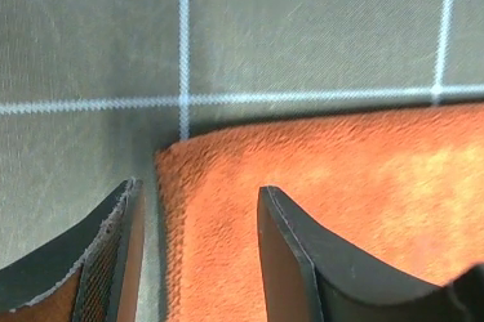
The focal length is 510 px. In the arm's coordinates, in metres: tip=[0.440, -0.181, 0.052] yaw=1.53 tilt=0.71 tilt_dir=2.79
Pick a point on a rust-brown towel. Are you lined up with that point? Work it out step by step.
Rust-brown towel: pixel (438, 191)
Spot straight below the gripper: (178, 166)
Gap right in the picture ≈ 0.115 m
Gap up in the picture ≈ -0.020 m
Picture right, in the arm's axes = (cos(yaw), sin(yaw)) = (cos(1.53), sin(1.53)) = (0.041, 0.999)
Picture up, in the arm's axes = (-sin(yaw), cos(yaw)) = (-0.999, 0.041)
Move = gap right × picture right + gap up × picture up = 0.115 × (0.041, 0.999) + (-0.020) × (-0.999, 0.041) = (0.025, 0.114) m
New position = tip + move = (0.440, -0.181) + (0.025, 0.114) = (0.465, -0.067) m
Distance to move = √(0.025² + 0.114²) = 0.117 m
Lined up (within 0.02 m)? 0.117 ≥ 0.02, so no
